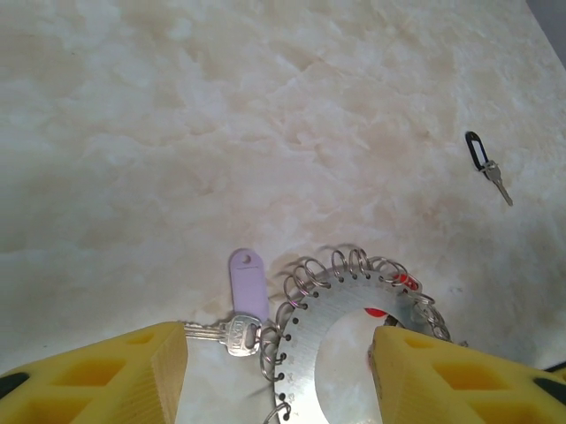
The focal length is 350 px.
distance the spot at <244, 361> to the black tag at <485, 158>: 33cm
the spot at <30, 393> camera range: 6cm
the lilac tag at <246, 281> vs the black tag at <485, 158> farther: the black tag
the spot at <166, 107> depth: 24cm
viewer distance to the spot at <512, 256>: 34cm
farther from lens, the spot at <244, 361> or the spot at <462, 218>: the spot at <462, 218>
depth of the spot at <187, 193>: 23cm
